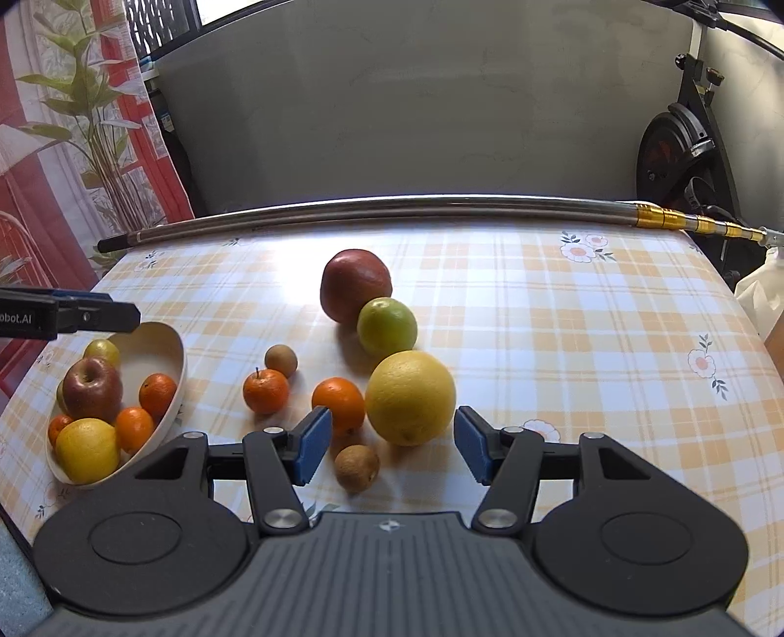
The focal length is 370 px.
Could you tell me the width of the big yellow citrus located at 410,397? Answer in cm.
Approx. 5.5 cm.
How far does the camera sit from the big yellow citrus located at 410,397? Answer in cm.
Approx. 20.0 cm.
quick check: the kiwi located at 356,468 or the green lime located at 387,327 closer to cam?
The kiwi.
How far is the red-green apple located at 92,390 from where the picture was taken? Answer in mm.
Approx. 234 mm.
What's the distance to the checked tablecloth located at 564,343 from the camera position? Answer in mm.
Approx. 267 mm.
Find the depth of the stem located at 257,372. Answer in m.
Approx. 0.257 m.
